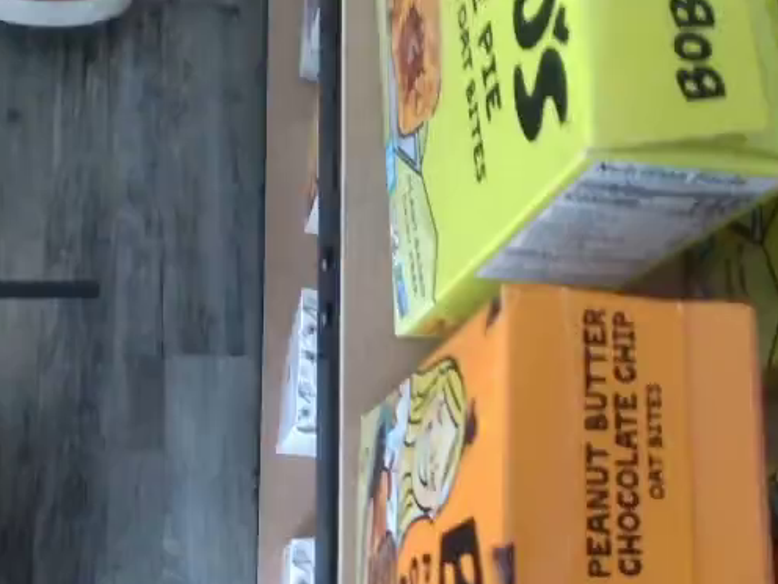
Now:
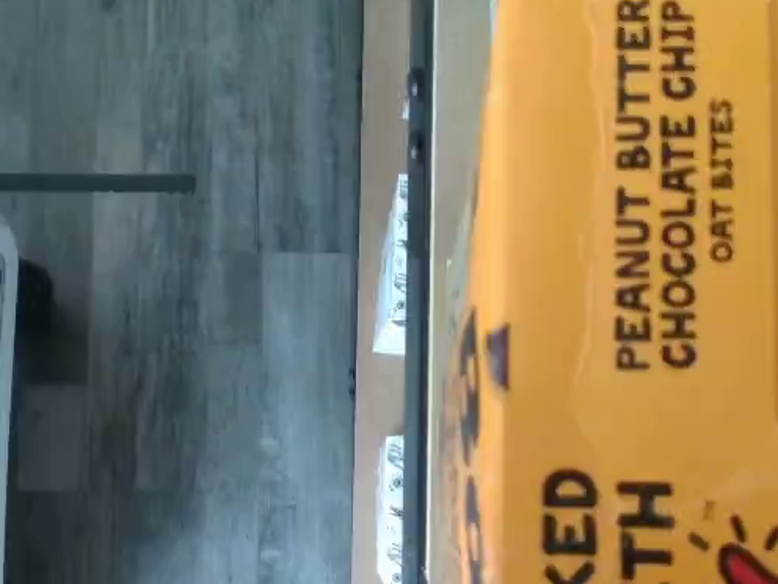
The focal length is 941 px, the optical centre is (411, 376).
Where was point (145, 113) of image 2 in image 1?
[49, 222]
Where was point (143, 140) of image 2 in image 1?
[47, 249]
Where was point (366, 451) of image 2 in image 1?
[269, 551]
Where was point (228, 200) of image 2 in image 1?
[132, 306]
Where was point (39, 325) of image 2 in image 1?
out of view
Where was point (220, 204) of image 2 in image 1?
[124, 310]
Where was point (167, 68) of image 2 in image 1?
[72, 179]
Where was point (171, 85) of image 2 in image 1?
[76, 196]
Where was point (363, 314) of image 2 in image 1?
[266, 417]
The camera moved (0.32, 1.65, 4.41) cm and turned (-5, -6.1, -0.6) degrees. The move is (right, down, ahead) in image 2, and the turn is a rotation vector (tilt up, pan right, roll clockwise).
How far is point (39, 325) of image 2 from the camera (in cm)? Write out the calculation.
In image 1: out of view, so can't triangulate
Estimated depth ≈ 95.9 cm
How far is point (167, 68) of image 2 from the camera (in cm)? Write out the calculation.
In image 1: (72, 179)
Lens distortion: small
Without the rotation = (72, 179) rotated by (5, 6.1, 0.6) degrees = (178, 96)
Parallax in y = 96 - 68 = 28 px
Pixels from centre = 96 - 376 = -280 px
Depth = (focal length × move down - pixels from centre × move ahead) / parallax = (941 × 1.65 - (-280) × 4.41) / 28 = (1552.65 - (-1234.8)) / 28 = 2787.45 / 28 = 99.6 cm
